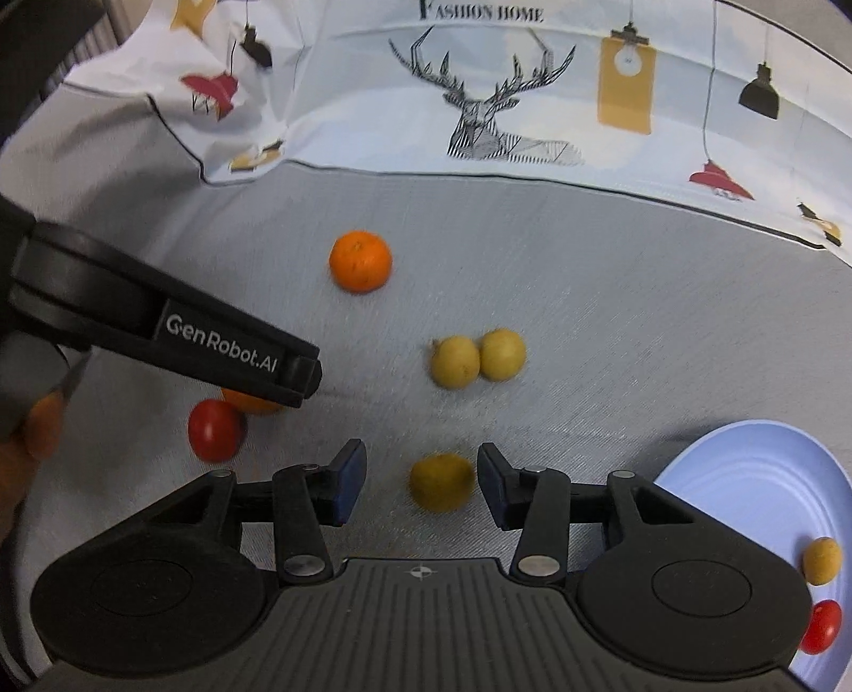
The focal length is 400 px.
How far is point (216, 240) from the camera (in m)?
0.283
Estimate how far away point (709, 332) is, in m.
0.207
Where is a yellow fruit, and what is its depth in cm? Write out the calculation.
Location: (441, 482)
Endpoints: (441, 452), (441, 513)
Apparent size = 513 - 452 = 61 px
True size: about 2.7 cm
Distance = focal length * true size / apparent size = 400 * 2.7 / 61 = 17.7 cm
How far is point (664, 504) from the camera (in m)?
0.072
